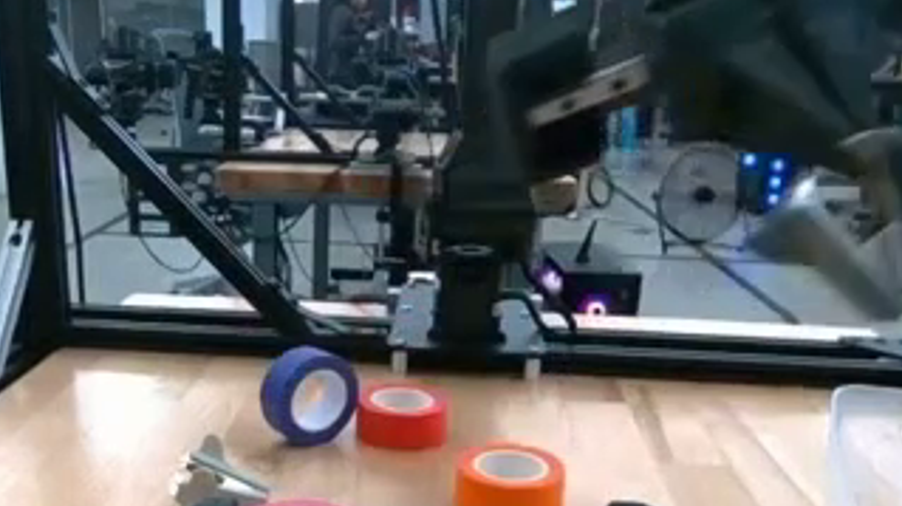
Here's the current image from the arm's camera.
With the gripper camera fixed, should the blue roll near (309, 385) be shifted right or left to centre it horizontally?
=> right
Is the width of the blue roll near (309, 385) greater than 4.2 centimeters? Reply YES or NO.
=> YES.
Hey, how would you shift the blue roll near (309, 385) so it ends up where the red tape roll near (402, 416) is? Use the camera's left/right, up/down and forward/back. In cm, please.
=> right by 6.2, down by 2.0, back by 4.1
